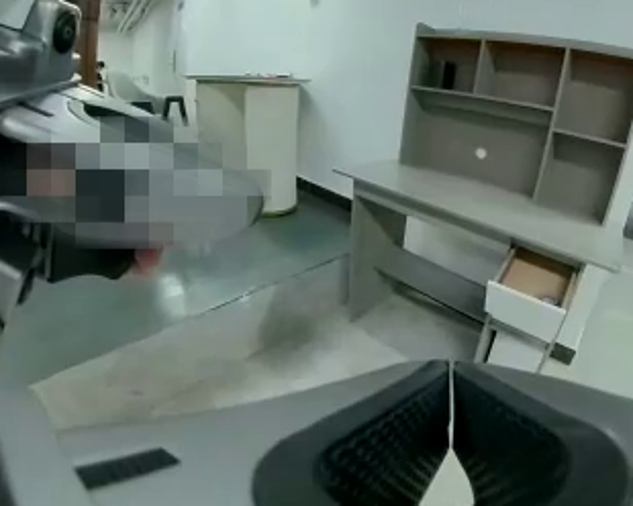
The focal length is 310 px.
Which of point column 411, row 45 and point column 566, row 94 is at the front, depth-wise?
point column 566, row 94

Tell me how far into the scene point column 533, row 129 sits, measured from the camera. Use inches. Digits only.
33.4

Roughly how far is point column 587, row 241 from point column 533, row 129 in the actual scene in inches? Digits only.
20.2

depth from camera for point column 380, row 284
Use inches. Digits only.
58.4

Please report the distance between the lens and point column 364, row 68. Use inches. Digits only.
56.8

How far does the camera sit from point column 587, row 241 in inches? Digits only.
23.0

